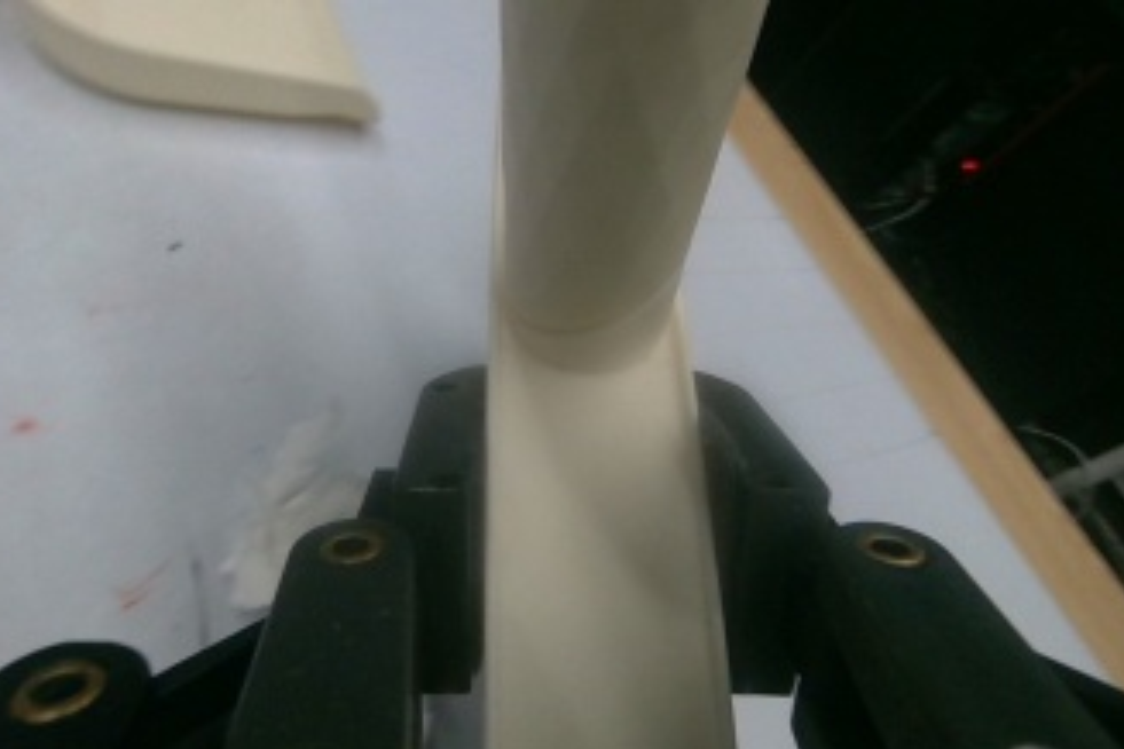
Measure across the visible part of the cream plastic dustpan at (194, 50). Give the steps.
Physical size ≈ 10.1 cm
Edge pixels: (37, 39), (355, 62)
Size in the image = √((355 − 37)² + (62 − 39)²) = 319 px
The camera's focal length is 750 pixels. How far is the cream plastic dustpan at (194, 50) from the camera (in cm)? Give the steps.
Depth = focal length × physical size / size in the image = 750 × 10.1 / 319 = 23.7 cm
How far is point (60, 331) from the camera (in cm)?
17.1
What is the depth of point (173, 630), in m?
0.147
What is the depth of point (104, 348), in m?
0.173
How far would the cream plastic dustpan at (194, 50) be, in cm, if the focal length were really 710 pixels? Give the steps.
Depth = focal length × physical size / size in the image = 710 × 10.1 / 319 = 22.5 cm
